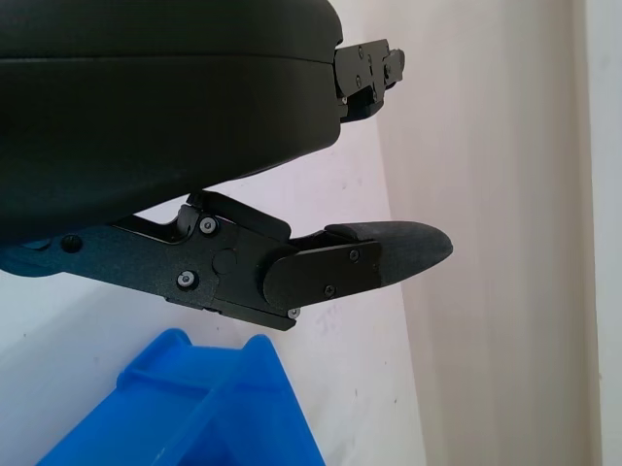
Need depth of pixel x=449, y=365 from the camera. I need it in m.
Answer:
0.553 m
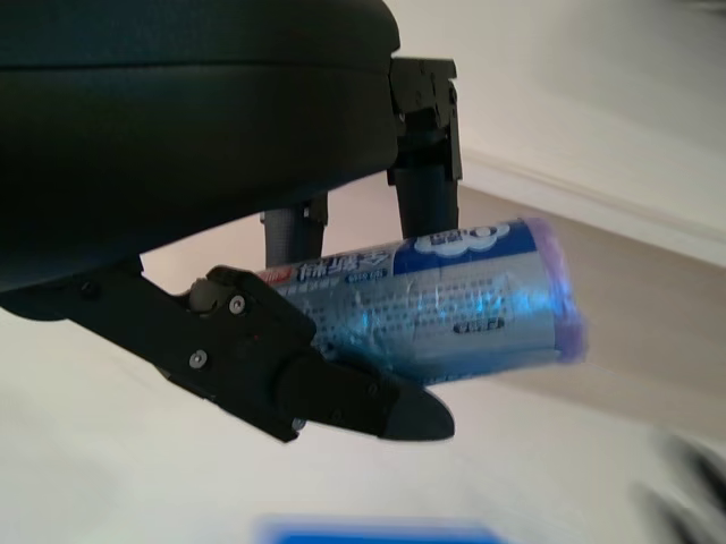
Need depth of pixel x=542, y=108 from the camera. I need it in m.
Answer:
0.451 m
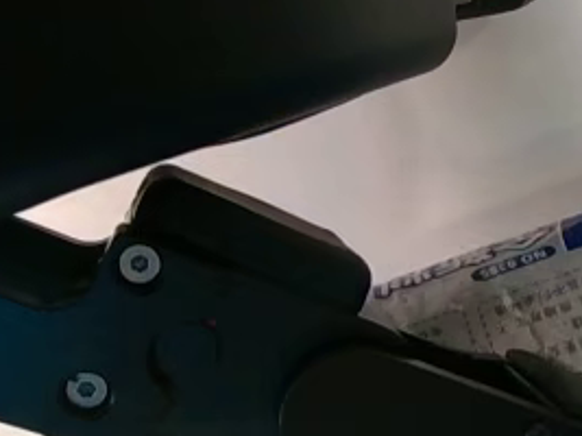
Need depth of pixel x=330, y=369 from the camera. I need it in m.
Answer:
0.084 m
